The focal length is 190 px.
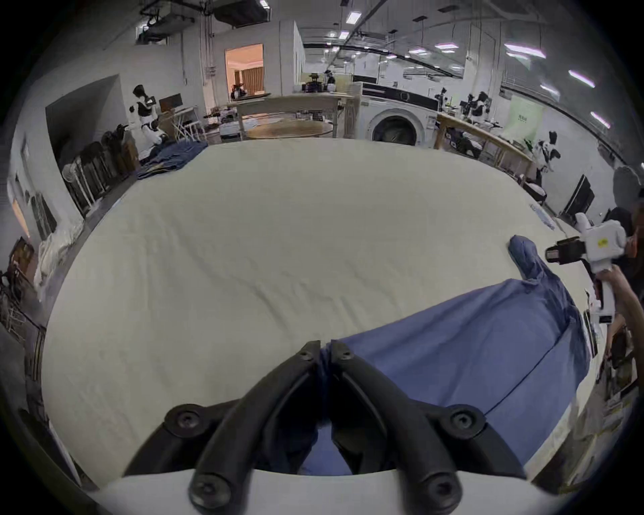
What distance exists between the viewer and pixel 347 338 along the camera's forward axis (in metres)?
0.185

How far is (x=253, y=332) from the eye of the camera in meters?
0.190

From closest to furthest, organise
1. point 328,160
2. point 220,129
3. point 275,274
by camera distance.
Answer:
point 275,274, point 328,160, point 220,129

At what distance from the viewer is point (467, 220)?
351mm

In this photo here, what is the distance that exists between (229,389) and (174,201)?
17.14 inches

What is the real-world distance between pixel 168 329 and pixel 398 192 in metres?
0.492

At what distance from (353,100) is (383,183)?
3.564 ft

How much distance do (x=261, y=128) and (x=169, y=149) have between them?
109.5 cm

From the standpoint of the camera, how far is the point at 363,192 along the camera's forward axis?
0.386 metres

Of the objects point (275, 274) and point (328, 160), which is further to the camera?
point (328, 160)

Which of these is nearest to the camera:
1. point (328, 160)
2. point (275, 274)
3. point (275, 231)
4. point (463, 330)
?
point (463, 330)

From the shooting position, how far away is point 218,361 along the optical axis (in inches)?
6.44

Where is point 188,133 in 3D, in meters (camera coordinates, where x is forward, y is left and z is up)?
(2.710, 2.742, 2.543)

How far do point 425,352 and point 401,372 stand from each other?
0.105 ft

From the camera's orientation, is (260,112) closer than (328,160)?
No

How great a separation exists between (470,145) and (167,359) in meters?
4.742

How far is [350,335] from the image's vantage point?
0.193 meters

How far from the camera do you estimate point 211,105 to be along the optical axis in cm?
361.0

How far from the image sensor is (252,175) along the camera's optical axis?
1.412 feet

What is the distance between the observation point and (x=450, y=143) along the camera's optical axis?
3.127 meters

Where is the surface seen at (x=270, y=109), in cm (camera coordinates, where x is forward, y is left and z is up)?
(102.5, 35.5, 102.7)

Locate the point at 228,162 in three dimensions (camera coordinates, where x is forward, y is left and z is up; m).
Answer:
(0.507, 0.294, 0.303)

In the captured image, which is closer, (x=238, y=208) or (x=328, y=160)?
(x=238, y=208)
